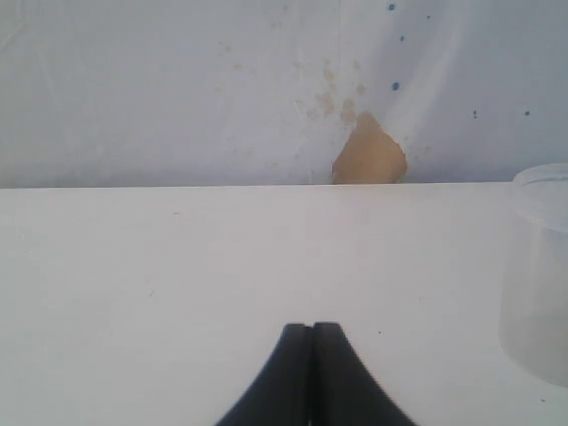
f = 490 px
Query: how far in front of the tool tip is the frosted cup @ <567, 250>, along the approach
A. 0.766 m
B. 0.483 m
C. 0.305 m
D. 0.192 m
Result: D
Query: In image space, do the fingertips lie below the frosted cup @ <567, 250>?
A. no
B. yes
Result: B
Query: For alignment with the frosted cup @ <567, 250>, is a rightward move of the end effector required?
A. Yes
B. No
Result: A
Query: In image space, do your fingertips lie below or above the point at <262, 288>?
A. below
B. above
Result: A
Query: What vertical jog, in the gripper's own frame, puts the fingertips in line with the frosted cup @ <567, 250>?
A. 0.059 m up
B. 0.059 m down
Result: B
